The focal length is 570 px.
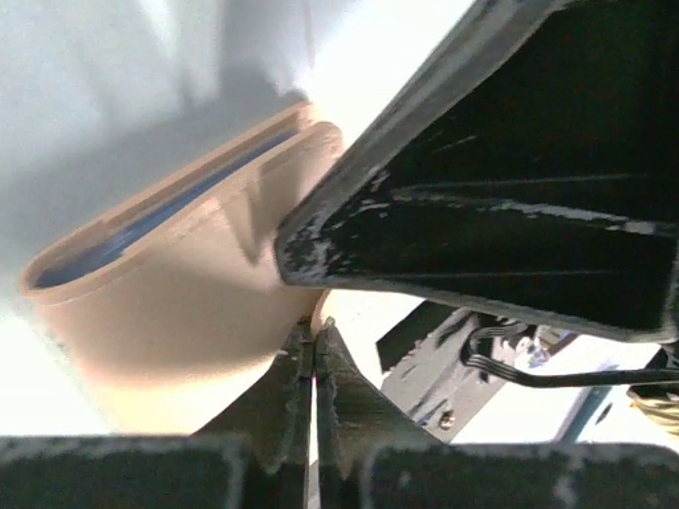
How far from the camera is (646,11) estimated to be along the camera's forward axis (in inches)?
3.23

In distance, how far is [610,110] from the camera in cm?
9.3

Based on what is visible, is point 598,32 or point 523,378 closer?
point 598,32

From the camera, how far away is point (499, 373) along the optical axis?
292 mm

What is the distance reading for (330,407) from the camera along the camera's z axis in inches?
3.55

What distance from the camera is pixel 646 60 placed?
0.087m

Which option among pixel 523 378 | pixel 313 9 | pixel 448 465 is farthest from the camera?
pixel 523 378

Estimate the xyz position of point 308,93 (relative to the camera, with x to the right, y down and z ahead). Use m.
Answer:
(-0.008, -0.038, 0.137)

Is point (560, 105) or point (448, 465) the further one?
point (560, 105)

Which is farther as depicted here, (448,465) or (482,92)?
(482,92)

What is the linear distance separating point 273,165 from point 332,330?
4.4 centimetres

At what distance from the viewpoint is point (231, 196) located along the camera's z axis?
0.117 metres

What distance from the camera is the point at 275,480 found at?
0.042m

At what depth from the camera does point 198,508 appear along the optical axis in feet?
0.102

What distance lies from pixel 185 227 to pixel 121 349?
0.029 meters

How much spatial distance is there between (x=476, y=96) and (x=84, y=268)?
0.260 feet

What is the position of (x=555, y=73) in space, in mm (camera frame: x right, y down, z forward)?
(34, -28, 91)

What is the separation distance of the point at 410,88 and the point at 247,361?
7.7 centimetres

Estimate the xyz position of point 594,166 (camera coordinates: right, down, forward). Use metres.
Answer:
(0.044, -0.015, 0.099)

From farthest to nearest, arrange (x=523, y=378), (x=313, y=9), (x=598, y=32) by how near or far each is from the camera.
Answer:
(x=523, y=378)
(x=313, y=9)
(x=598, y=32)

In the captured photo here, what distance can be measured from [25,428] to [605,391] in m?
0.573

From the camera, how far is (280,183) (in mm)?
127
